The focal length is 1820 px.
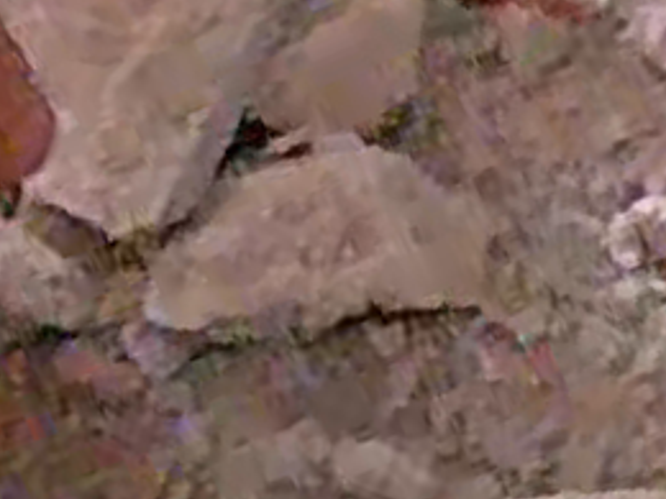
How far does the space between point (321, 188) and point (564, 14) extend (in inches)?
4.93

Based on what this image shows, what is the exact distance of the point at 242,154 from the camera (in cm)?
66.5

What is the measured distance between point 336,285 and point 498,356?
0.07 meters

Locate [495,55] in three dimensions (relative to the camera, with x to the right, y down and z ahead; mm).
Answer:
(64, -77, 714)

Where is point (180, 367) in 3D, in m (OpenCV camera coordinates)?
(-0.055, 0.043, 0.669)

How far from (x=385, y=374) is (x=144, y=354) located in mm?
88

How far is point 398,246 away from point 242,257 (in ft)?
0.19

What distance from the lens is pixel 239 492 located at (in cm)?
66.7

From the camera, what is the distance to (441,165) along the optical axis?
2.253ft

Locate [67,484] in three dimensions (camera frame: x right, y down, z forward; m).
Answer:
(-0.094, 0.084, 0.663)

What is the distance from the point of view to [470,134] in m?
0.70

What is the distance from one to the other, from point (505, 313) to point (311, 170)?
90mm

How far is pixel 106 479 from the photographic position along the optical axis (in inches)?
26.18

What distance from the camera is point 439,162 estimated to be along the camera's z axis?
2.255 ft

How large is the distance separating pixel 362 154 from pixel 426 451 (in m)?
0.11

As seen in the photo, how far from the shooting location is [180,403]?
669 millimetres

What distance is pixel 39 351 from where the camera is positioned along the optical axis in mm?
662

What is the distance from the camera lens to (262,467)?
66.8 cm
